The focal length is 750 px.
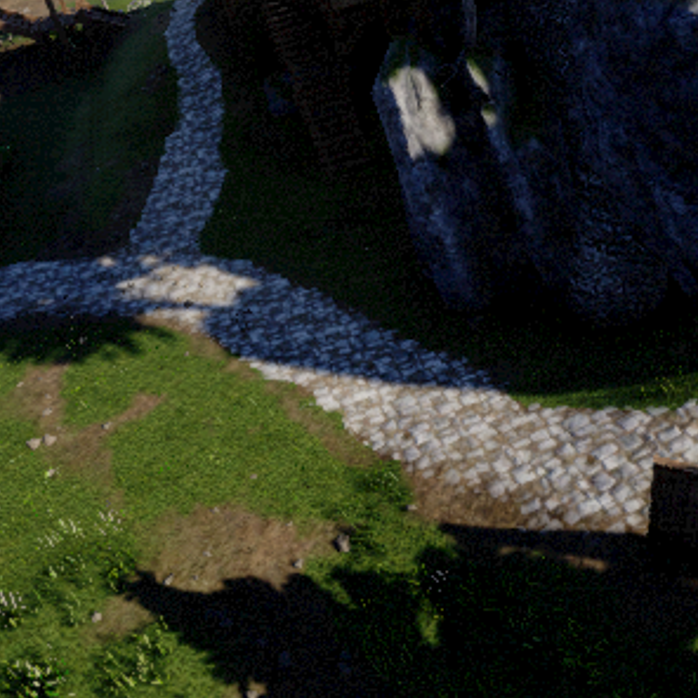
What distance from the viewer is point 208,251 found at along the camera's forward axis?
2443cm

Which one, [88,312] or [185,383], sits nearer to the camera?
[185,383]

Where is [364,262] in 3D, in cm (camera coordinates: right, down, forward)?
(46, -260, 2231)

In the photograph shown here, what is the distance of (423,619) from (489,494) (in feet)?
8.60

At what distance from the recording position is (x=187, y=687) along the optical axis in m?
13.1

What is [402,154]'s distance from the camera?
59.1 feet

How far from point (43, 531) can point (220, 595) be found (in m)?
4.69

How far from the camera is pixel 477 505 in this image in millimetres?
14485

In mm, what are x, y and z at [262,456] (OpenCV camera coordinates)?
(-1927, 2366, 17111)

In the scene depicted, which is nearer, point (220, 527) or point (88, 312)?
point (220, 527)

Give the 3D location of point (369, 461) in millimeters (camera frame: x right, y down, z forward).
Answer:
(434, 2360, 16336)

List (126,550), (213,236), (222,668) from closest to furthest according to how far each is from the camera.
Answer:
(222,668) → (126,550) → (213,236)

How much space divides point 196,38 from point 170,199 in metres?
11.2

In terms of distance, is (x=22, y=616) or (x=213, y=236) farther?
(x=213, y=236)

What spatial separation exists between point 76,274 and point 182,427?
30.4 ft

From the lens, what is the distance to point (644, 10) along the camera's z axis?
37.1 feet

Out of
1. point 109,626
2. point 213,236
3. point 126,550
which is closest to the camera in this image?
point 109,626

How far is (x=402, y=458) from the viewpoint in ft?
52.5

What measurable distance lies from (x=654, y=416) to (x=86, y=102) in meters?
32.4

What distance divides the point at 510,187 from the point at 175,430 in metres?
9.85

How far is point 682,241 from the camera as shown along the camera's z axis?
1351 cm

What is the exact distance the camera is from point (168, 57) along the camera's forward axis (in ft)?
111

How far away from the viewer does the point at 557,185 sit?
57.4ft
